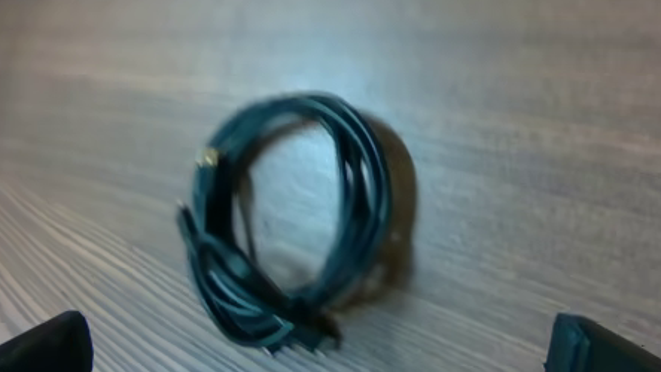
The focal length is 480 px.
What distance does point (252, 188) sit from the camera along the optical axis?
31.2 centimetres

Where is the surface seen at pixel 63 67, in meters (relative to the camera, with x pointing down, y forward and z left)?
(-0.124, 0.495, 0.280)

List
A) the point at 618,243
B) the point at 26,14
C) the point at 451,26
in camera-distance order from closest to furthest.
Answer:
1. the point at 618,243
2. the point at 451,26
3. the point at 26,14

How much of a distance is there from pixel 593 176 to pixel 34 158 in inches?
19.72

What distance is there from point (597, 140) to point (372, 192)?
0.336ft

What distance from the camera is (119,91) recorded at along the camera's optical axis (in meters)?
0.424

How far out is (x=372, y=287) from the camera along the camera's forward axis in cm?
25.1

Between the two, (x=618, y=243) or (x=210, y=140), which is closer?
(x=618, y=243)

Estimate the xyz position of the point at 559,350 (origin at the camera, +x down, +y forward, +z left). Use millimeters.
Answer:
(32, 97, -45)

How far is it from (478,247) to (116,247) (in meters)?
0.282

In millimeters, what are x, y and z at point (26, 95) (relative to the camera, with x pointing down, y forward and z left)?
(-101, 530, 341)

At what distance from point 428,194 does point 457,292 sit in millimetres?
49

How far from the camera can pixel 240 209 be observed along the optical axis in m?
0.314

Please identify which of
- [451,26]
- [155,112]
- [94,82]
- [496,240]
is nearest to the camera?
[496,240]

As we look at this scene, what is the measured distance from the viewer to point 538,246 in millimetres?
212

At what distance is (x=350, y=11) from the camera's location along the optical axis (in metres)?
0.296

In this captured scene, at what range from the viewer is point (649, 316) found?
186 millimetres

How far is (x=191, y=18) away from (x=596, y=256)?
33.5 cm

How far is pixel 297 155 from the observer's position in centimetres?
29.7

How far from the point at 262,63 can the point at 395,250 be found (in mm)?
164

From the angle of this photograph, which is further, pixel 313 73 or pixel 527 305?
pixel 313 73

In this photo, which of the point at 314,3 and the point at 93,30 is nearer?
the point at 314,3

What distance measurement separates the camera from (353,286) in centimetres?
25.7
